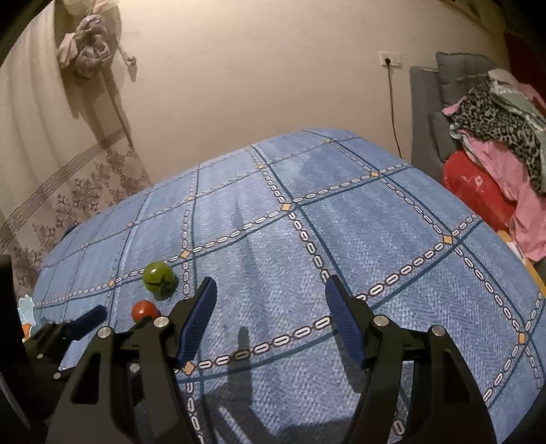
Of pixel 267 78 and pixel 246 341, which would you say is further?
pixel 267 78

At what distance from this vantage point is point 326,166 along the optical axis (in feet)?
0.903

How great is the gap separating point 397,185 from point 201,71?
3.218ft

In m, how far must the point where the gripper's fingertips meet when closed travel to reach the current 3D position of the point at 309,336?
0.047

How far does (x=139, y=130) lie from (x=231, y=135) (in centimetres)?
49.0

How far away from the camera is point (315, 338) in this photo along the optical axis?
126 millimetres

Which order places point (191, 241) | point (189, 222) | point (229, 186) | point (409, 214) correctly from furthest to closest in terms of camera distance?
point (229, 186) > point (189, 222) > point (191, 241) > point (409, 214)

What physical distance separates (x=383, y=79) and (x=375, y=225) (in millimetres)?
1234

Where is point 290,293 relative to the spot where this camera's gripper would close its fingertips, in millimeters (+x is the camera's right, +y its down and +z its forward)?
(14, 17, 29)

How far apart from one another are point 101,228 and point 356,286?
46.3cm

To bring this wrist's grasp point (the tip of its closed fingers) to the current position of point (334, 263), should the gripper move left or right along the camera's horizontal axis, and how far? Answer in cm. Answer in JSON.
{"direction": "right", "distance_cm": 5.0}

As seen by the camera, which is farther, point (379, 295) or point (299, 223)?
point (299, 223)

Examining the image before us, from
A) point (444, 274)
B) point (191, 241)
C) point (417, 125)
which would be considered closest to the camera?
point (444, 274)

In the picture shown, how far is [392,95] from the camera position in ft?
3.094

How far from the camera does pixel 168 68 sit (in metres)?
0.697

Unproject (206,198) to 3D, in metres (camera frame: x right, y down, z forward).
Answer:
(-0.096, -0.040, 0.302)

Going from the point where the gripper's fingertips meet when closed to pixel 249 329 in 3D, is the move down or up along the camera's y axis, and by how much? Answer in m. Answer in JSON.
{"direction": "down", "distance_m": 0.042}

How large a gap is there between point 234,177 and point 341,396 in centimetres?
31.6

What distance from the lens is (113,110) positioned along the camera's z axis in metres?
0.700

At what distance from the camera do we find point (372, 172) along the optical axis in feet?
0.802

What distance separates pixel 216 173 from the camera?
369mm

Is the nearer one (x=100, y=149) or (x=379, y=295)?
(x=379, y=295)

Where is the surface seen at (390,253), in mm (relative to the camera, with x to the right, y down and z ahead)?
(99, 24, 155)

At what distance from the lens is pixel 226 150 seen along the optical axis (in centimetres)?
100.9

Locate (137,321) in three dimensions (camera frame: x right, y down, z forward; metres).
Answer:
(-0.121, 0.087, 0.147)

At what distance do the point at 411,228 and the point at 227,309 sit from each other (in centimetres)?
18.1

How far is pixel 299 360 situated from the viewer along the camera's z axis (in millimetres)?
117
